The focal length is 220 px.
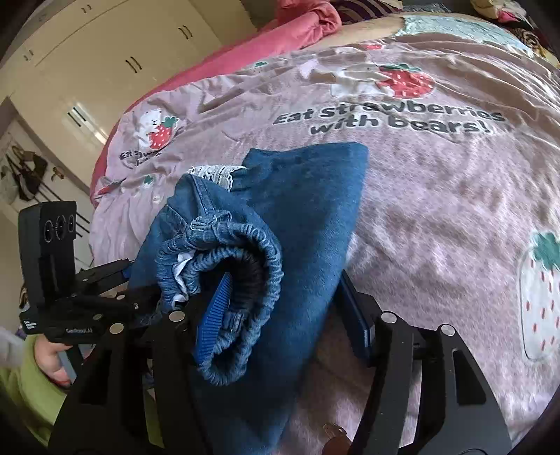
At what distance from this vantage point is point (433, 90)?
0.537 ft

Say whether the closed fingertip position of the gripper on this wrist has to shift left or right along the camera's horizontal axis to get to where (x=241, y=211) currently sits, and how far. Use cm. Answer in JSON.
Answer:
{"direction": "left", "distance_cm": 2.4}

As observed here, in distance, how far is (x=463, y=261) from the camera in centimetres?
8.0

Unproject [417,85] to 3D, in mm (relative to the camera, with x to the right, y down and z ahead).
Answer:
(163, -163, 177)

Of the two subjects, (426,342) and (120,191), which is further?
(120,191)

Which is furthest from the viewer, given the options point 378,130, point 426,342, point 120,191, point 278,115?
point 120,191

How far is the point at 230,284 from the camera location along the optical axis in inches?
4.02

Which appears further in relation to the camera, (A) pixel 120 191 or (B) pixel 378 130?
(A) pixel 120 191

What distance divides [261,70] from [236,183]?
46.1 cm

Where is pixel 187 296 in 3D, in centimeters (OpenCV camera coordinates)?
(-4.5, 3.6, 9.5)

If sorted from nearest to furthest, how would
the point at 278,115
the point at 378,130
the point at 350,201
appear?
1. the point at 350,201
2. the point at 378,130
3. the point at 278,115

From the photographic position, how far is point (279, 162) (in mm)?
157

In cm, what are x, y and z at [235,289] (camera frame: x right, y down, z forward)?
(-2.2, 3.3, 10.3)

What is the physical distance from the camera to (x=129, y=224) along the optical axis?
0.309m

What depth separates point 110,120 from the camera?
144.3 cm

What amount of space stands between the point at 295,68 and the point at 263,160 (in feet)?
0.900

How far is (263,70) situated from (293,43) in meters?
0.329

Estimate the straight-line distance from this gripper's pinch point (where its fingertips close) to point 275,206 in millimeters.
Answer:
47

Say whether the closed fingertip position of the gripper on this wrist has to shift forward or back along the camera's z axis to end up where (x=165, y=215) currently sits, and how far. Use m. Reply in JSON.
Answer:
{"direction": "forward", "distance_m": 0.039}

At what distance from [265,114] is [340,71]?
0.138 metres

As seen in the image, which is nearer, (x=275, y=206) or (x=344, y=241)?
(x=344, y=241)

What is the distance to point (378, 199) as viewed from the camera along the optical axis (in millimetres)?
127

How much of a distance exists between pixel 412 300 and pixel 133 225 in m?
0.367

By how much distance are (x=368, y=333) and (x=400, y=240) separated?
59 mm

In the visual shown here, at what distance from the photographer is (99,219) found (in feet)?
1.415

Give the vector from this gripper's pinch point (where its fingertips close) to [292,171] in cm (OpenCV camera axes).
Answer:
(0.7, -7.2, 1.7)

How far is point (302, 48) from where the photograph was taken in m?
0.630
